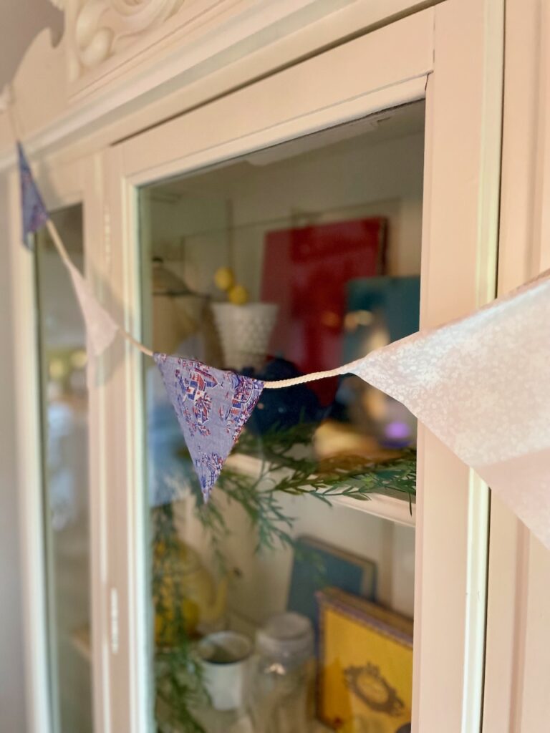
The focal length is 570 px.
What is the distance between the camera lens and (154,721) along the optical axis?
0.90 metres

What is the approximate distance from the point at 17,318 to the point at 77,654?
2.24 ft

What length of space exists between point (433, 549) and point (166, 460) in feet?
1.71

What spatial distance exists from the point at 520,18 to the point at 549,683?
49 centimetres

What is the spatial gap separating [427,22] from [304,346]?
48 cm

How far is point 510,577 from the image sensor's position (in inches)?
17.4

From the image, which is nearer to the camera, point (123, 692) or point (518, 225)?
point (518, 225)

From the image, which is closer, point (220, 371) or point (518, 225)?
point (518, 225)

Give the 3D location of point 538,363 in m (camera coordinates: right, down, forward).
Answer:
(0.18, 0.00, 0.38)

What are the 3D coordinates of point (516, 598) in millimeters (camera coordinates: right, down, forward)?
(186, 178, 438)

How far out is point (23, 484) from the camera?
3.79ft

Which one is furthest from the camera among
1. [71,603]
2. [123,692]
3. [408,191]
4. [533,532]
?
[71,603]

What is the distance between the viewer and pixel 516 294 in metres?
0.37

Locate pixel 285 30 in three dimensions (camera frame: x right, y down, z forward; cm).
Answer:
(1, -32, 55)

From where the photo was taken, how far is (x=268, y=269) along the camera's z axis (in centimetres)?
93

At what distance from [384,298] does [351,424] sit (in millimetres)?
165

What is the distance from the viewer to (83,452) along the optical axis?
42.8 inches

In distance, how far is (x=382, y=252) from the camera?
773mm

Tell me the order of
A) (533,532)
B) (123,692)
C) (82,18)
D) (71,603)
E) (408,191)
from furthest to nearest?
(71,603) > (123,692) > (82,18) > (408,191) > (533,532)

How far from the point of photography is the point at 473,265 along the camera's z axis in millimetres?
434

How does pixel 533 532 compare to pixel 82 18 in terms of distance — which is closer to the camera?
pixel 533 532

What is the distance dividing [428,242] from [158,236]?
1.61 feet

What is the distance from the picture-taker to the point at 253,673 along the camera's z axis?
948 millimetres
